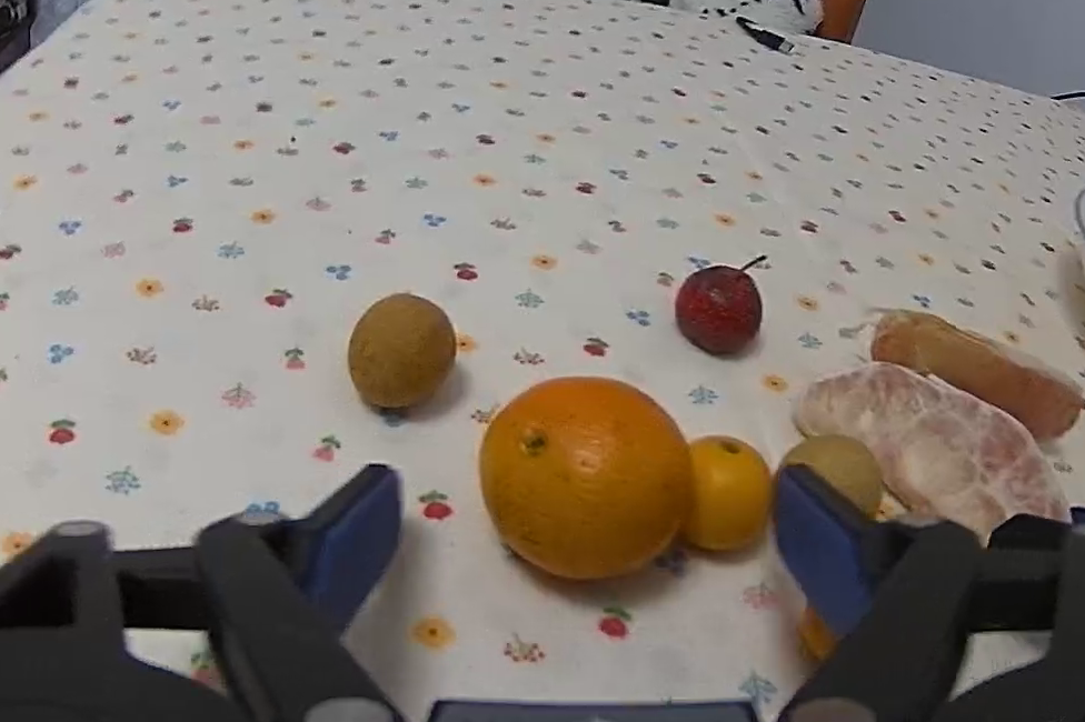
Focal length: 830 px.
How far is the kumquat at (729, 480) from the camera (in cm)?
18.8
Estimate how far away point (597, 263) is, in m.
0.27
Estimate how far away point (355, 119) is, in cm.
30.9
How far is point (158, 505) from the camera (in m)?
0.15
